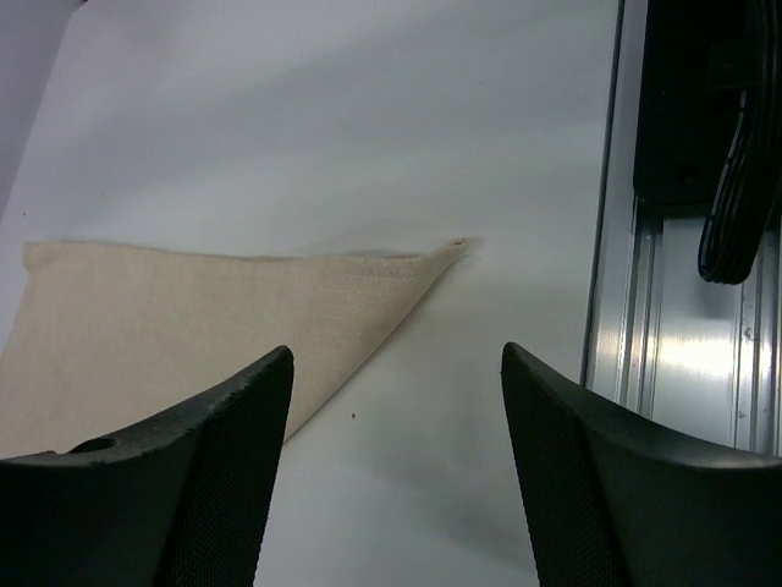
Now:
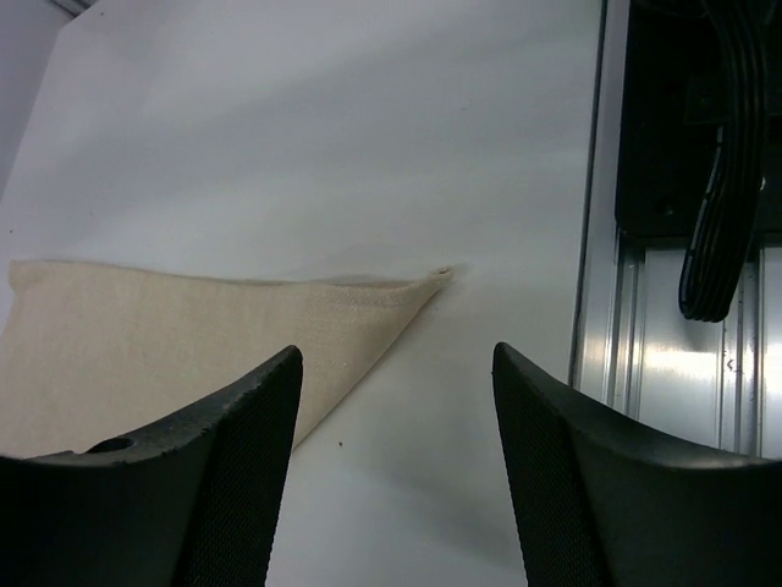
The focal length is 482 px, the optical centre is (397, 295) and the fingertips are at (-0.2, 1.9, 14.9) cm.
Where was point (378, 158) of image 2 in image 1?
[392, 133]
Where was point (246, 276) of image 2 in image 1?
[259, 253]
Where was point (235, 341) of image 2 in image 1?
[248, 317]
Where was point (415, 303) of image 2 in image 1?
[431, 273]
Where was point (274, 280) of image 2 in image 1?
[287, 256]
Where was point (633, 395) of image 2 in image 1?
[648, 365]
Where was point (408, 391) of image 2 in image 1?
[423, 362]
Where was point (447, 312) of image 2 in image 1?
[463, 283]
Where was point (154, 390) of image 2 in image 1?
[167, 367]
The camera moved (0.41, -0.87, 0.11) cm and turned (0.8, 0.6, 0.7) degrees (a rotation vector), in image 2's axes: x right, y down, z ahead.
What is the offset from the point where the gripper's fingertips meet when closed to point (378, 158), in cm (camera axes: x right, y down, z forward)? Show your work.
In image 1: (392, 133)
Lens distortion: small
Without the rotation = (392, 133) rotated by (-0.8, -0.6, -0.7) degrees = (385, 141)
Parallax in y = 141 − 158 = -17 px
Pixels from centre = 141 − 295 = -154 px
Depth = (focal length × move down − pixels from centre × move ahead) ÷ parallax = (482 × (-0.87) − (-154) × 0.11) ÷ (-17) = (-419.34 − (-16.94)) ÷ (-17) = -402.4 ÷ (-17) = 23.7 cm
Right of the camera = (x − centre x) × depth ÷ focal length = (378 − 397) × 23.7 ÷ 482 = -0.9 cm
Down from the camera = (y − centre y) × depth ÷ focal length = (158 − 295) × 23.7 ÷ 482 = -6.7 cm
From the fingertips = (right, down, depth) − fingertips = (-0.9, -6.7, 23.7) − (-0.2, 1.9, 14.9) = (-0.7, -8.6, 8.8) cm
Between the fingers? no
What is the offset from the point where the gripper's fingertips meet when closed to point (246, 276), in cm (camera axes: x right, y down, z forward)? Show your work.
In image 1: (259, 253)
Lens distortion: small
Without the rotation = (259, 253) rotated by (-0.8, -0.6, -0.7) degrees = (253, 261)
Parallax in y = 261 − 276 = -15 px
Pixels from centre = 261 − 295 = -34 px
Depth = (focal length × move down − pixels from centre × move ahead) ÷ parallax = (482 × (-0.87) − (-34) × 0.11) ÷ (-15) = (-419.34 − (-3.74)) ÷ (-15) = -415.6 ÷ (-15) = 27.7 cm
Right of the camera = (x − centre x) × depth ÷ focal length = (246 − 397) × 27.7 ÷ 482 = -8.7 cm
Down from the camera = (y − centre y) × depth ÷ focal length = (276 − 295) × 27.7 ÷ 482 = -1.1 cm
From the fingertips = (right, down, depth) − fingertips = (-8.7, -1.1, 27.7) − (-0.2, 1.9, 14.9) = (-8.5, -3.0, 12.8) cm
Between the fingers? no
